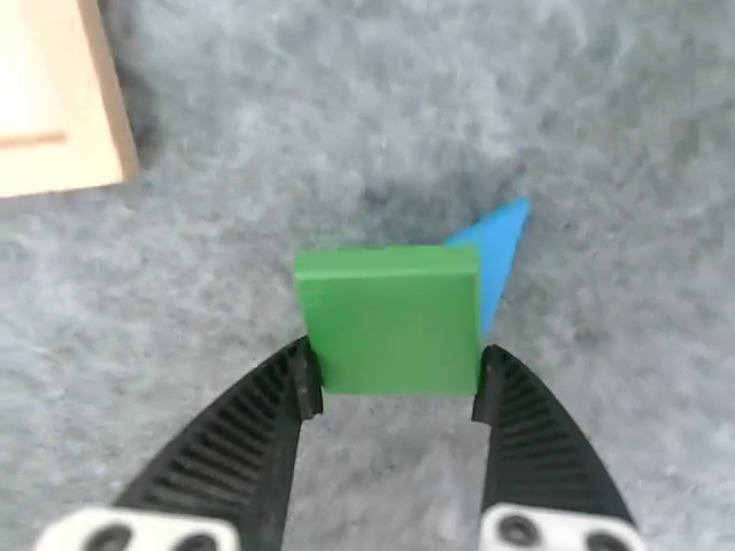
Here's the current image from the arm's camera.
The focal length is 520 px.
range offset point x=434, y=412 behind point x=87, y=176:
35 millimeters
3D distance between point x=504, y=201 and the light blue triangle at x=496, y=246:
16 millimeters
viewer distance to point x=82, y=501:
155 millimeters
